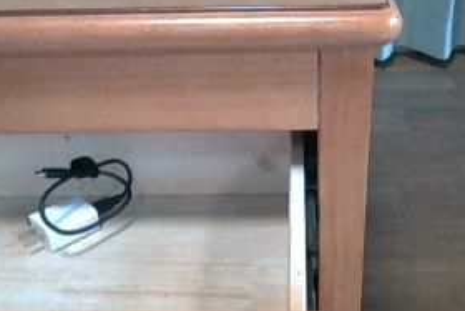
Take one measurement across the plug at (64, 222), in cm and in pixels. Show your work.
Real size ≈ 6.4 cm
Edge pixels: (24, 240), (96, 210)
Size in pixels = sqrt((96 - 24)^2 + (240 - 210)^2) = 78 px
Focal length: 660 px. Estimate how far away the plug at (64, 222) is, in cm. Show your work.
Distance from the camera = focal length * real size / size in pixels = 660 * 6.4 / 78 = 54.2 cm
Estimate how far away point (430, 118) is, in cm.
136.9
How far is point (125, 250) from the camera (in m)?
0.536
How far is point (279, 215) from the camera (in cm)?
56.9
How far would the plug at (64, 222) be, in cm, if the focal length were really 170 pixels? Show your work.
Distance from the camera = focal length * real size / size in pixels = 170 * 6.4 / 78 = 13.9 cm
